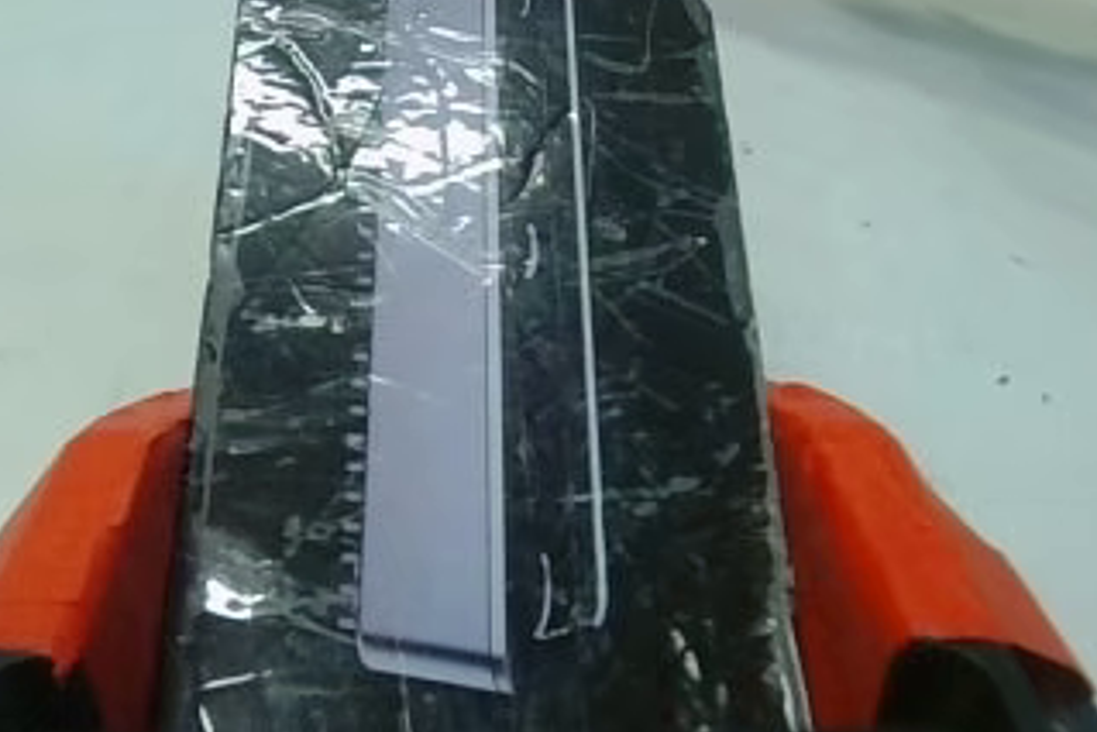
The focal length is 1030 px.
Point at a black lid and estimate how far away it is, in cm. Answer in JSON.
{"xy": [483, 335], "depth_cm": 10.9}
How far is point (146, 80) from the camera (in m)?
0.192
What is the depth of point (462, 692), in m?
0.092
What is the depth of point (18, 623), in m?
0.081
